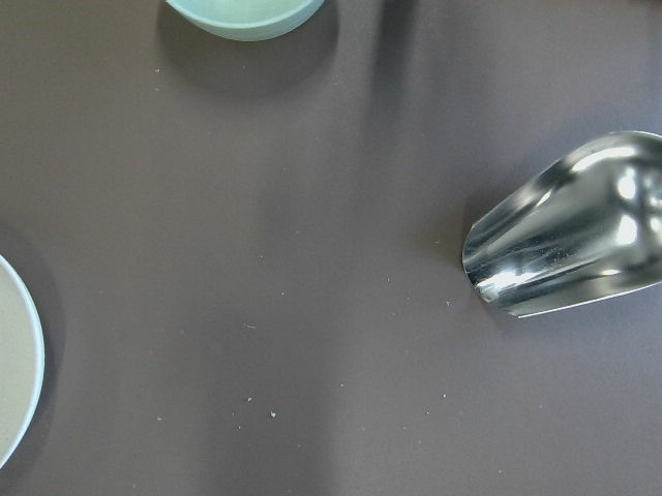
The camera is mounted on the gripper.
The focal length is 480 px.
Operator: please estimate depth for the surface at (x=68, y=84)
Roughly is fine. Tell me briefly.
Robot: Its depth is about 36 centimetres.
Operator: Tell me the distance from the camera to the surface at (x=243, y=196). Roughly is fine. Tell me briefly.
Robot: The surface at (x=243, y=196) sits about 35 centimetres away.
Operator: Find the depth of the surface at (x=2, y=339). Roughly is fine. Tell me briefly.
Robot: It's roughly 34 centimetres from the lens.
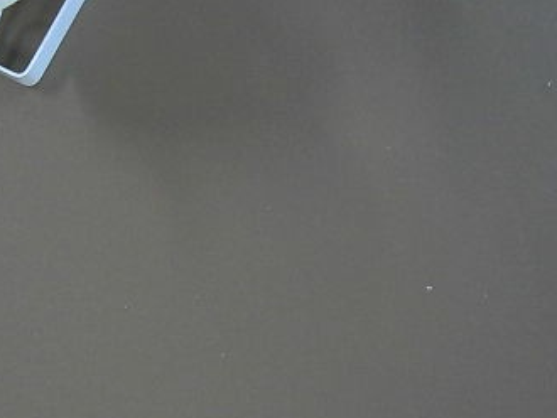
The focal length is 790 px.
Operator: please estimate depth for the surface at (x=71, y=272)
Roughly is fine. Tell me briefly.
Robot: Its depth is about 34 centimetres.
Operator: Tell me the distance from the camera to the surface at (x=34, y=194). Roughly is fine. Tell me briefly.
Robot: The surface at (x=34, y=194) sits about 35 centimetres away.
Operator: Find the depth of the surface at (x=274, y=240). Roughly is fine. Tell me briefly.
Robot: It's roughly 34 centimetres from the lens.
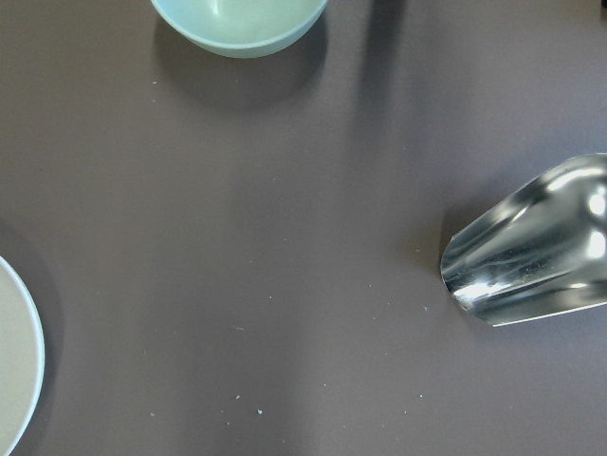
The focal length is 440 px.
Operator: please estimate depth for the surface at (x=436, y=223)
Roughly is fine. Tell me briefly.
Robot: Its depth is about 33 centimetres.
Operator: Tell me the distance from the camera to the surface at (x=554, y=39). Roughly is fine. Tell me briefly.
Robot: The surface at (x=554, y=39) sits about 34 centimetres away.
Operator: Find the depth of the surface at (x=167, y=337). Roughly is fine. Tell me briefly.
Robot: It's roughly 33 centimetres from the lens.
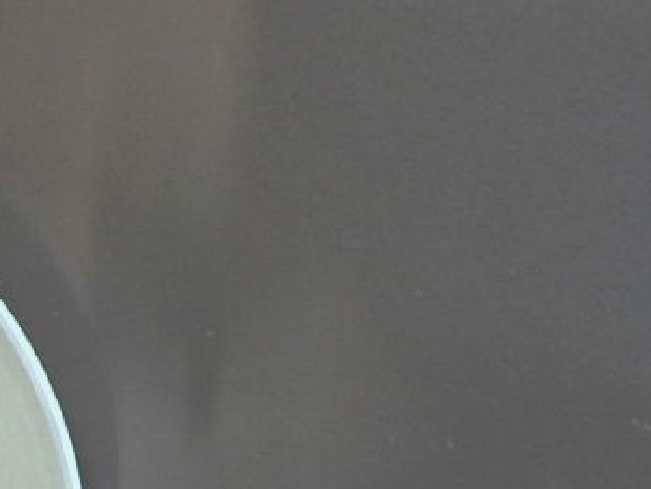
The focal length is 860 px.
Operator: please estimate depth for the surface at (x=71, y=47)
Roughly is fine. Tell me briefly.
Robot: Its depth is about 23 centimetres.
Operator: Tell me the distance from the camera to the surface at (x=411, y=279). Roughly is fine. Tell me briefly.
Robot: The surface at (x=411, y=279) sits about 23 centimetres away.
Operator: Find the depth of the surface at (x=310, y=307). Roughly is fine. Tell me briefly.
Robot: It's roughly 23 centimetres from the lens.
